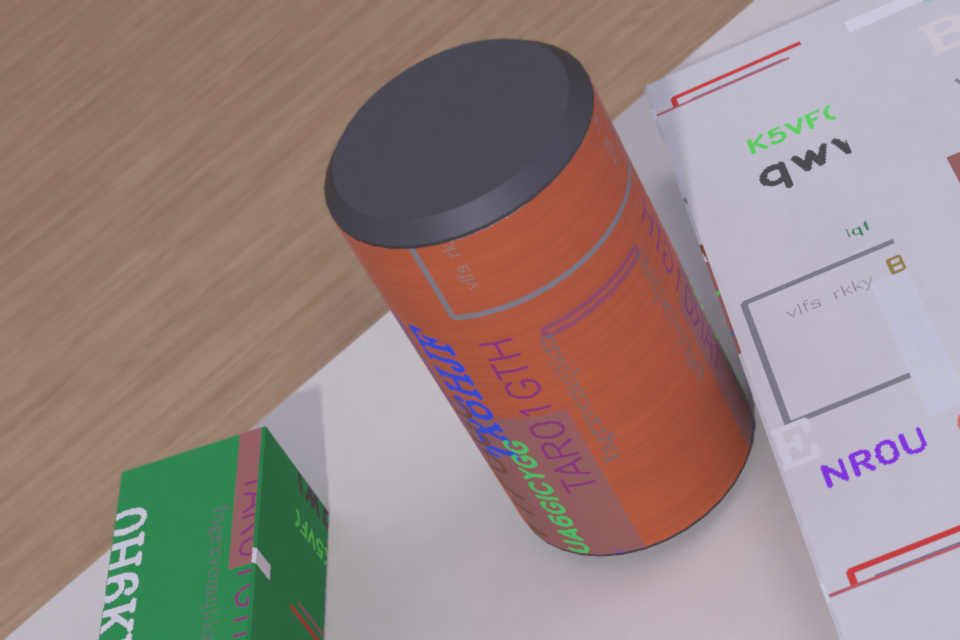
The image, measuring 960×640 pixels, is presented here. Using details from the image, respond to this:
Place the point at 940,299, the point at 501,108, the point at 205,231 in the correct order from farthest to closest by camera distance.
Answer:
the point at 205,231 → the point at 940,299 → the point at 501,108

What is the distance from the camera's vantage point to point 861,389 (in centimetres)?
48.8

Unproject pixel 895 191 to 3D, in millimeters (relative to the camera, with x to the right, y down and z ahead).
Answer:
(105, -32, 529)

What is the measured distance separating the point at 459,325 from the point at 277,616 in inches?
4.05

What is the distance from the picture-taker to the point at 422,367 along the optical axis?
0.609 m

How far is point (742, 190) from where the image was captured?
1.813 ft

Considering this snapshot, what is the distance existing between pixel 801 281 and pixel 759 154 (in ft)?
0.171

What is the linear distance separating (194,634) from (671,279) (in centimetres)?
14.5

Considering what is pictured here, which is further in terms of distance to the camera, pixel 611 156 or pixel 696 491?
pixel 696 491

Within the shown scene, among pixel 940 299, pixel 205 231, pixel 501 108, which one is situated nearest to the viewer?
pixel 501 108

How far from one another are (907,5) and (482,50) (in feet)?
0.492

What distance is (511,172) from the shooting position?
1.477 ft

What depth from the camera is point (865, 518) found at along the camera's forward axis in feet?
1.517

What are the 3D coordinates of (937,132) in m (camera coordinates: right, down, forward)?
(0.117, -0.048, 0.537)

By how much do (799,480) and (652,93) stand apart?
157mm

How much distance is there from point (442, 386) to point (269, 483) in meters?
0.070

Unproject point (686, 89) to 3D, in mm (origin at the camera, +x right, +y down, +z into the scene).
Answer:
(58, -65, 591)

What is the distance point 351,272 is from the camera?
2045 mm

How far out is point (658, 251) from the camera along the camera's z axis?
0.487 m

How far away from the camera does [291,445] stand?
1.997 ft

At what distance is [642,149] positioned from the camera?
0.636 m
